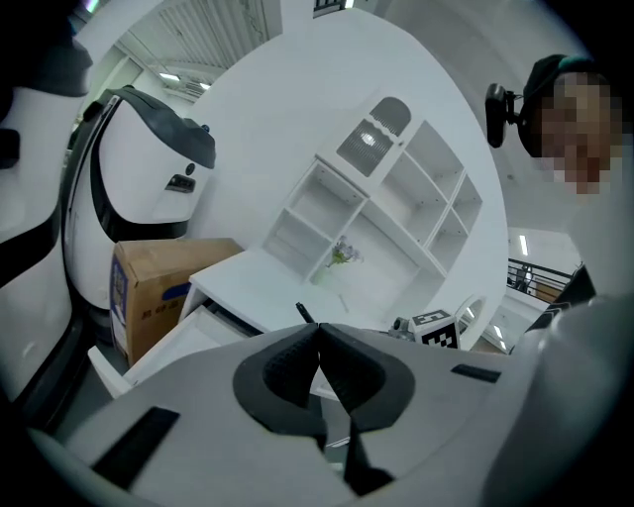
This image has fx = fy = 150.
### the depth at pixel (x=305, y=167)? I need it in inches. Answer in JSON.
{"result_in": 23.6}

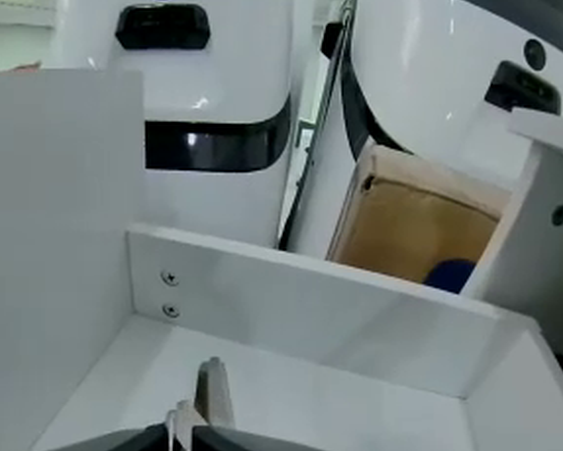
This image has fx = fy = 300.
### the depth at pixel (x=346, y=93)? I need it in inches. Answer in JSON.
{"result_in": 27.4}

